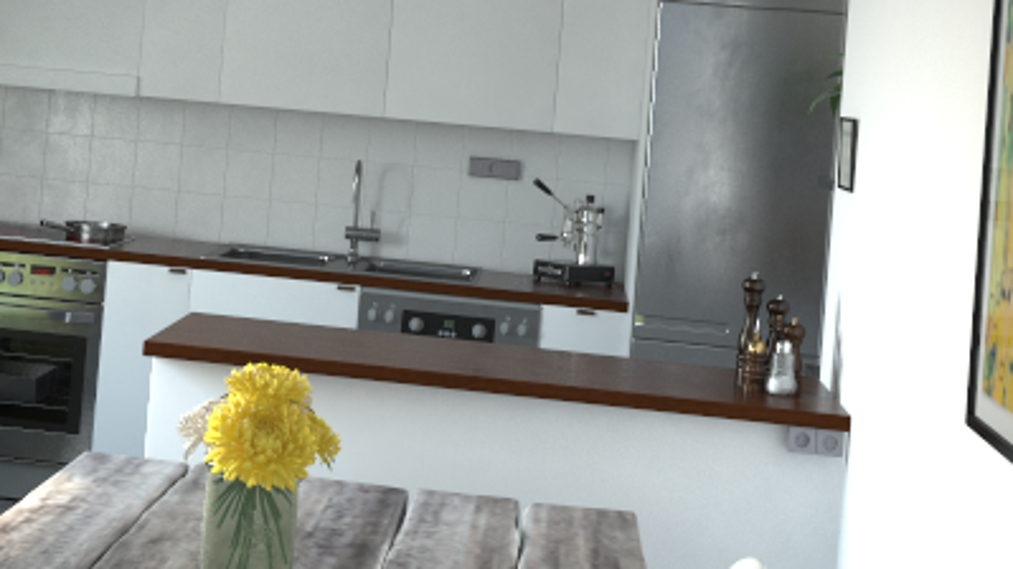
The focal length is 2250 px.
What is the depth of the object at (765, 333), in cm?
563.2
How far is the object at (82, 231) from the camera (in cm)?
832.9
